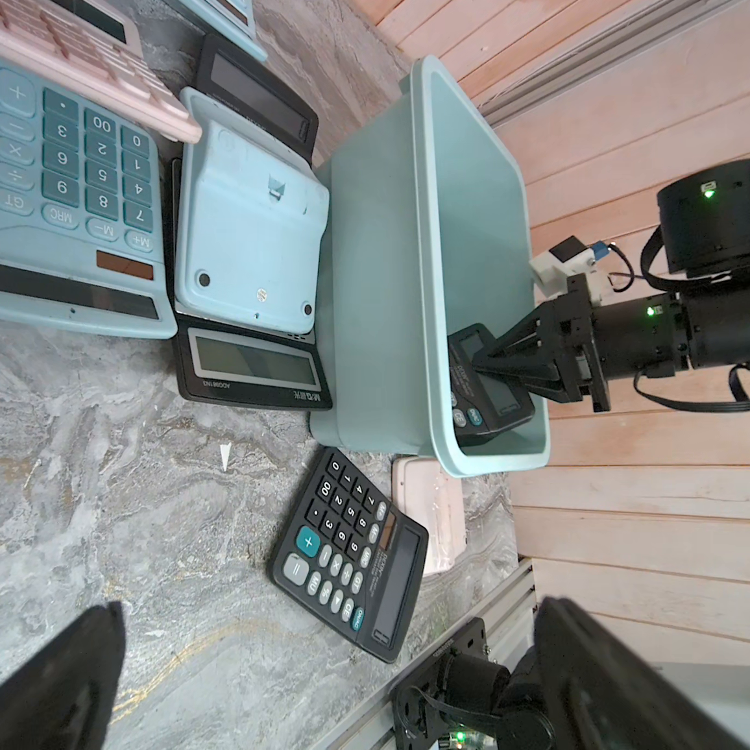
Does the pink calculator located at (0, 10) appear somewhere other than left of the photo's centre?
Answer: no
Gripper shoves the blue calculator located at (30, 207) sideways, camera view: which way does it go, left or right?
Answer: left
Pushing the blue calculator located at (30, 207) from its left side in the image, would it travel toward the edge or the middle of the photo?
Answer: the middle
